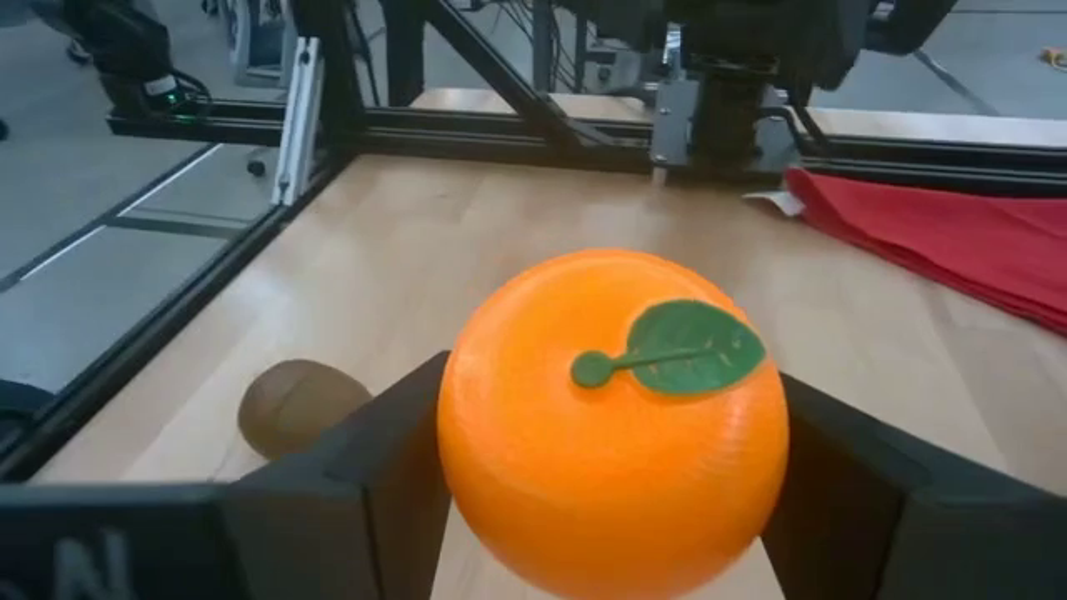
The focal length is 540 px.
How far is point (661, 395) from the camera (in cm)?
6.8
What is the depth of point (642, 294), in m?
0.08
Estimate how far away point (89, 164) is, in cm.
242.1
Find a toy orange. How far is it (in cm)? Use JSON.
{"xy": [612, 430], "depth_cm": 6.7}
